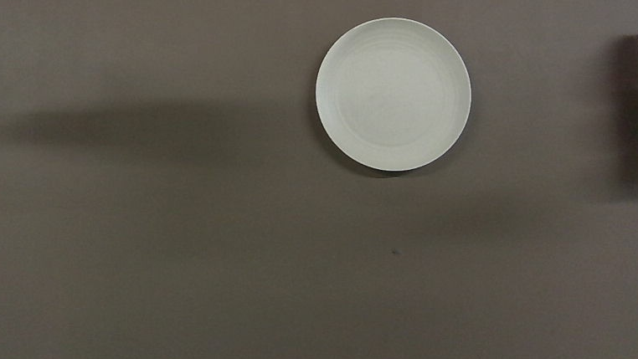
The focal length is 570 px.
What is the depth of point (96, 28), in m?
0.88
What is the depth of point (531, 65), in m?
0.87
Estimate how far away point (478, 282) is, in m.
0.83
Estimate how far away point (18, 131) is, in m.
0.85
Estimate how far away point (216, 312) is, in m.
0.82
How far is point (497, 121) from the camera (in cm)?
85.3
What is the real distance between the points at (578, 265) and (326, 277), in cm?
36.7
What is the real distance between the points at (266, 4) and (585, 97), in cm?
49.7
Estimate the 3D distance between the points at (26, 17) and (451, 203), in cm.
69.9
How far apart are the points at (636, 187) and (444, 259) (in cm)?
30.4
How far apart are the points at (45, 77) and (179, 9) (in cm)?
22.3
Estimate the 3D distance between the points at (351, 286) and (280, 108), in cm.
27.9
